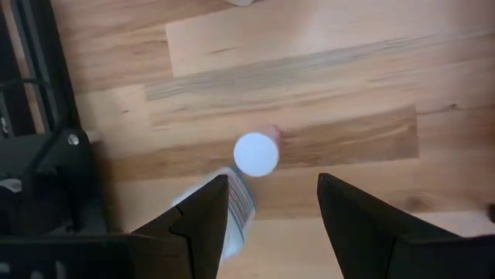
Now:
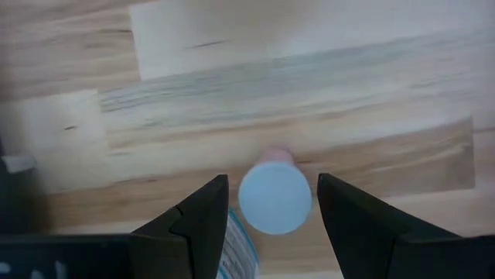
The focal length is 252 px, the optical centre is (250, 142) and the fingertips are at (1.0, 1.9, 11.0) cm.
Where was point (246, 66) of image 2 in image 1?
[252, 65]
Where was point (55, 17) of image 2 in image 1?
[114, 33]
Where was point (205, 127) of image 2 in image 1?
[219, 110]
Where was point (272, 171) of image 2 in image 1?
[254, 138]
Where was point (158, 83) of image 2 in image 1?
[187, 79]
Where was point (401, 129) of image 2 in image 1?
[362, 112]
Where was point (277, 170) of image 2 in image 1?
[256, 137]
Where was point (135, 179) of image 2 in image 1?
[171, 148]
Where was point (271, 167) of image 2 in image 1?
[253, 135]
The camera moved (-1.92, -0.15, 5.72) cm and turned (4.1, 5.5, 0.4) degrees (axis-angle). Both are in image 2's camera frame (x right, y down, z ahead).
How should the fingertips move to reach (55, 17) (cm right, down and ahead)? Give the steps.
In image 1: (114, 33)
Lens distortion: small
Without the rotation = (114, 33) rotated by (-4.1, -5.5, -0.4) degrees = (85, 49)
Disparity in y = 49 − 17 = 32 px
Pixels from centre = 49 − 142 = -93 px
Depth = (focal length × move down − pixels from centre × move ahead) / disparity = (252 × (-0.15) − (-93) × 5.72) / 32 = (-37.8 − (-531.96)) / 32 = 494.16 / 32 = 15.4 cm
Right of the camera ≈ -12.1 cm
Down from the camera ≈ -7.7 cm
From the fingertips = (right, down, depth) − fingertips = (-12.1, -7.7, 15.4) − (1.0, 1.9, 11.0) = (-13.1, -9.6, 4.4) cm
Is that point where the fingertips would close? no
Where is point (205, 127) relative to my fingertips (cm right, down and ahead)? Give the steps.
In image 1: (219, 110)
Lens distortion: small
Without the rotation = (219, 110) rotated by (-4.1, -5.5, -0.4) degrees = (194, 128)
Disparity in x = 194 − 205 = -11 px
Pixels from centre = 194 − 250 = -56 px
Depth = (focal length × move right − pixels from centre × move ahead) / disparity = (252 × (-1.92) − (-56) × 5.72) / (-11) = (-483.84 − (-320.32)) / (-11) = -163.52 / (-11) = 14.9 cm
Right of the camera = (x − centre x) × depth / focal length = (205 − 250) × 14.9 / 252 = -2.7 cm
Down from the camera = (y − centre y) × depth / focal length = (127 − 142) × 14.9 / 252 = -0.9 cm
From the fingertips = (right, down, depth) − fingertips = (-2.7, -0.9, 14.9) − (1.0, 1.9, 11.0) = (-3.7, -2.8, 3.9) cm
Is that point where the fingertips would close? no
